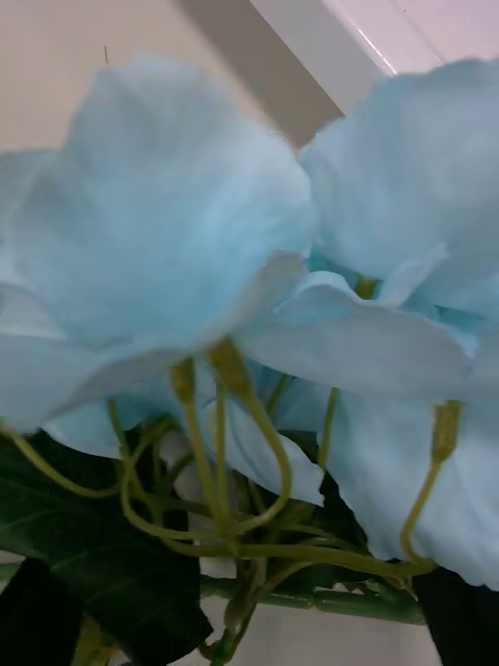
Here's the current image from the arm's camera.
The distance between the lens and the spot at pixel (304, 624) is 126 millimeters.
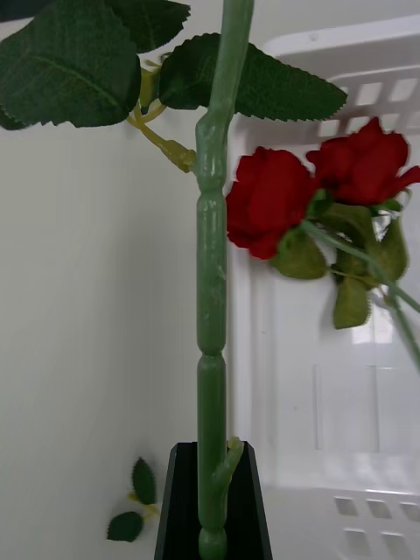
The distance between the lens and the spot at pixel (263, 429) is 310 millimeters.
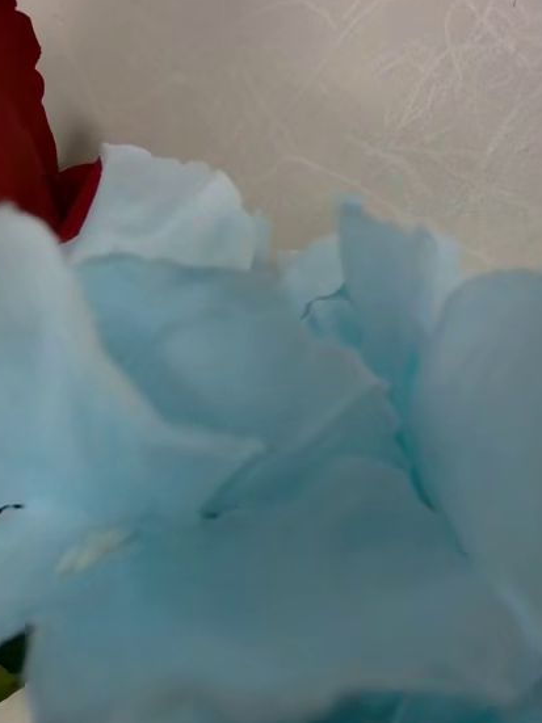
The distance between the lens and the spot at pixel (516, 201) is 96 millimeters.
